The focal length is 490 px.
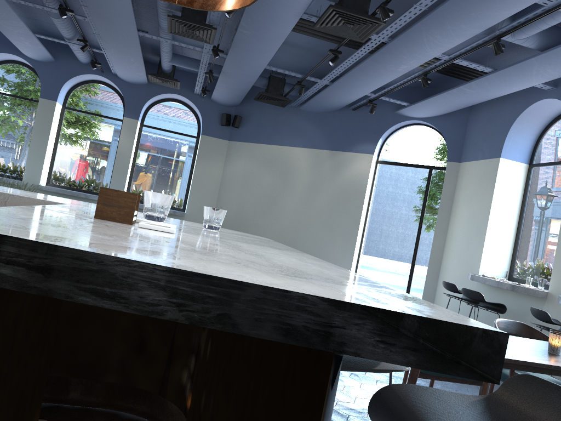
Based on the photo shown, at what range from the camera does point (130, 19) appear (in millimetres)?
6398

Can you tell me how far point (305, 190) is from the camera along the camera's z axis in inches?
364

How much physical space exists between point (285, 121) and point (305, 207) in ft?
5.93

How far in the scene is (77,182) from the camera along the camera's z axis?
33.5ft

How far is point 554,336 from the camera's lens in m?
2.79

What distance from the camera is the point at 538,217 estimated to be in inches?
260

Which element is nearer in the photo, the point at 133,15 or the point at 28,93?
the point at 133,15

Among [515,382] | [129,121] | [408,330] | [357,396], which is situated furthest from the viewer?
[129,121]

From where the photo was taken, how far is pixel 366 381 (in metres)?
4.15

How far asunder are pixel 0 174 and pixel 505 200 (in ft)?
30.8

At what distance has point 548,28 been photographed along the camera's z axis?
5039 millimetres

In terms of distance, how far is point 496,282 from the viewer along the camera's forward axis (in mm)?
5991

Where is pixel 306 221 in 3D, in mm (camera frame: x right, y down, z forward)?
(490, 211, 9148)

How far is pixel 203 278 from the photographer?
1.25 meters

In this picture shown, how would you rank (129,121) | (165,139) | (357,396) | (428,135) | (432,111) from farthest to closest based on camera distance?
1. (165,139)
2. (129,121)
3. (428,135)
4. (432,111)
5. (357,396)

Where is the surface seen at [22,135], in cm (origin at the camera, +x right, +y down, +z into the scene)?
(-530, -153, 996)

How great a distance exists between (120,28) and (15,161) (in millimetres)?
4820

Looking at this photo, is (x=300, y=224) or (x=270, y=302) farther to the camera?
(x=300, y=224)

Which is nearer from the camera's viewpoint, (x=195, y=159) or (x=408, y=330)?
(x=408, y=330)

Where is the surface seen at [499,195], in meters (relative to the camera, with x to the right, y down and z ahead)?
(3.10, -0.21, 6.87)

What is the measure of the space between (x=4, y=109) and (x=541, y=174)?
9858mm

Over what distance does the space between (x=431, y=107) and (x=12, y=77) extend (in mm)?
8237

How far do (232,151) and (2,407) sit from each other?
9035 mm
